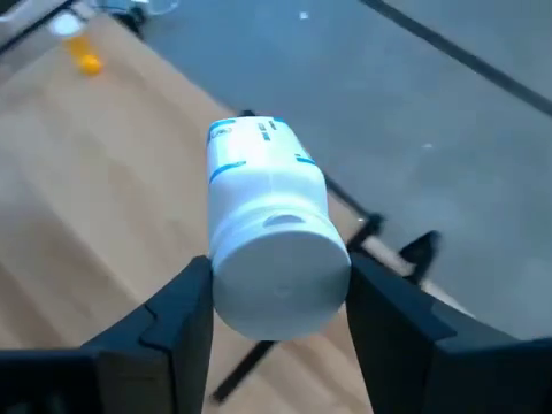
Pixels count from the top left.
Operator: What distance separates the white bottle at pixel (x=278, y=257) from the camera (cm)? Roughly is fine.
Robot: Roughly 9 cm
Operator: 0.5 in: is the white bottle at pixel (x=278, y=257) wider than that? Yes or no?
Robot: Yes
